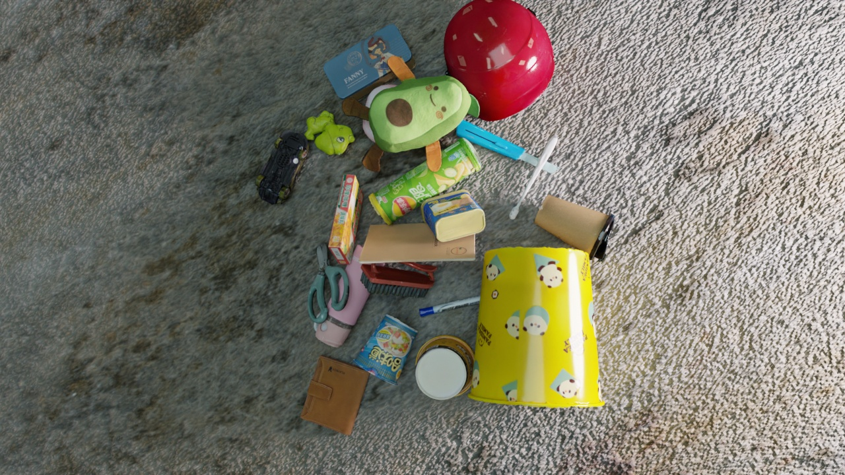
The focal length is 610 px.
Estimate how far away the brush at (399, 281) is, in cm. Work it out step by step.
Opposite edges: (361, 277), (434, 280)
True size parallel to the image plane ≈ 13.8 cm
Apparent size = sqrt((434 - 361)^2 + (280 - 277)^2) = 73 px
Distance = focal length * true size / apparent size = 610 * 13.8 / 73 = 115.3 cm
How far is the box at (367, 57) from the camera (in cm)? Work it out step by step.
Opposite edges: (330, 83), (404, 40)
True size parallel to the image plane ≈ 17.1 cm
Apparent size = sqrt((404 - 330)^2 + (83 - 40)^2) = 86 px
Distance = focal length * true size / apparent size = 610 * 17.1 / 86 = 121.3 cm
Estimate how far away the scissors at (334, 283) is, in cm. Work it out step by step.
Opposite edges: (326, 245), (312, 321)
True size parallel to the image plane ≈ 15.0 cm
Apparent size = sqrt((326 - 312)^2 + (321 - 245)^2) = 77 px
Distance = focal length * true size / apparent size = 610 * 15.0 / 77 = 118.8 cm
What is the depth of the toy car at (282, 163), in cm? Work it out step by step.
Opposite edges: (300, 132), (266, 202)
True size parallel to the image plane ≈ 15.7 cm
Apparent size = sqrt((300 - 266)^2 + (202 - 132)^2) = 78 px
Distance = focal length * true size / apparent size = 610 * 15.7 / 78 = 122.8 cm
